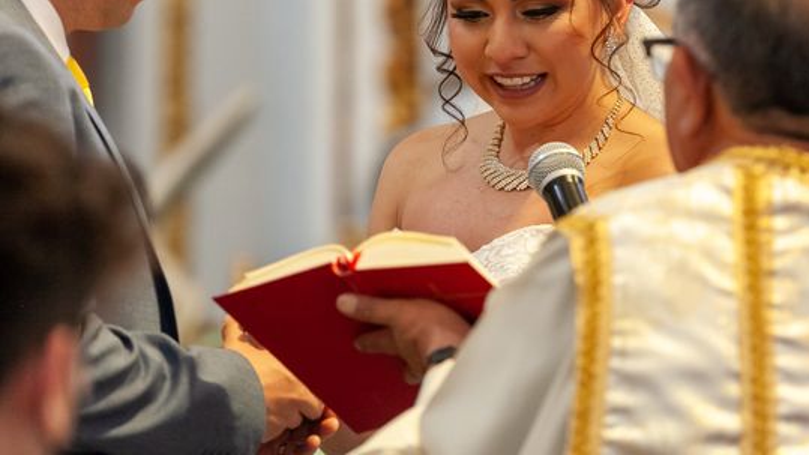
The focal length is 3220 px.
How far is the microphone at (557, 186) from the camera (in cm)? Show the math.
Opposite edges: (557, 142), (557, 221)
Physical size across the line of sight ≈ 12.1 cm
Size in the image = 221 - 142 = 79 px
Distance = focal length · physical size / size in the image = 3220 · 12.1 / 79 = 493.2 cm
